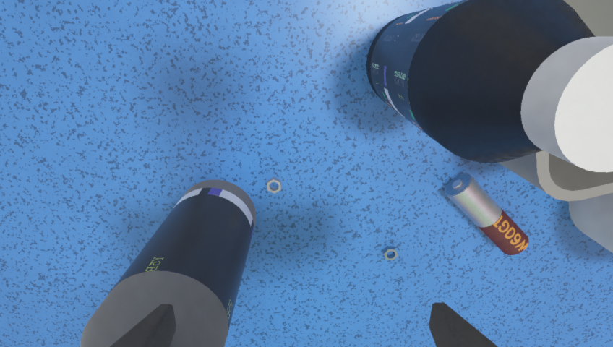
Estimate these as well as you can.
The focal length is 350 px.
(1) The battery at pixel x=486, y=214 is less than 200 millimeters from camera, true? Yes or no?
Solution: No
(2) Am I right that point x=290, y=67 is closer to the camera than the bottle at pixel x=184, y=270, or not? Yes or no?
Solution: No
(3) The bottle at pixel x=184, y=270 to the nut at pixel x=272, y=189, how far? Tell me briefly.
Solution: Just about 107 millimeters.
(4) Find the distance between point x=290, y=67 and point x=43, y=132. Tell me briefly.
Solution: Just about 174 millimeters.
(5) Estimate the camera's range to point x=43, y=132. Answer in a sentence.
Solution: Point x=43, y=132 sits about 240 millimeters away.
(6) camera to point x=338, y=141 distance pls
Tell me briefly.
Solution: 245 millimeters.
